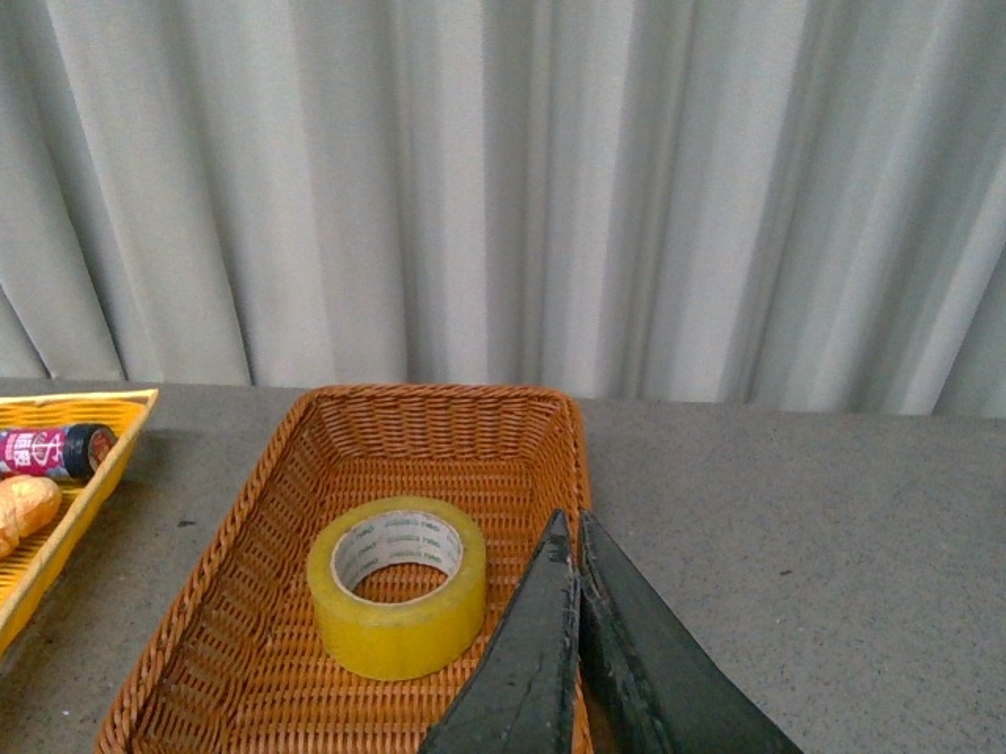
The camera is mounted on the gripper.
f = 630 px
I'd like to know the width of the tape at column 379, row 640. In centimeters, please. 10.2 cm
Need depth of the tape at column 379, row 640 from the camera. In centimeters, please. 34.8 cm
